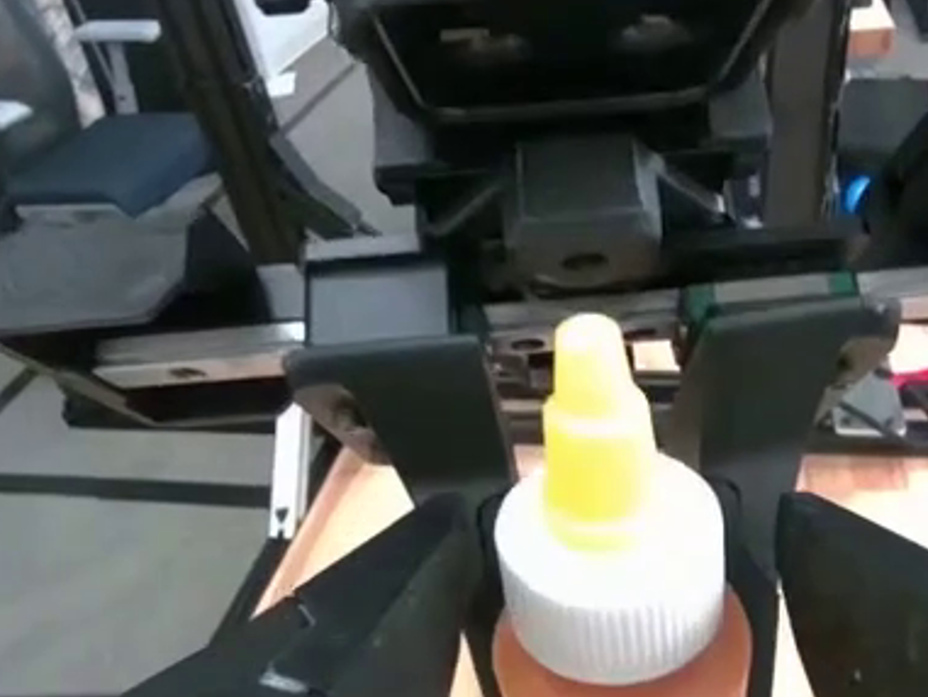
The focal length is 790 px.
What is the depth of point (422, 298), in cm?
11.9
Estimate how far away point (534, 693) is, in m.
0.094
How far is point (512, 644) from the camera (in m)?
0.097
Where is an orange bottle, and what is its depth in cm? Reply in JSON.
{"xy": [624, 634], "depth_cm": 8.4}
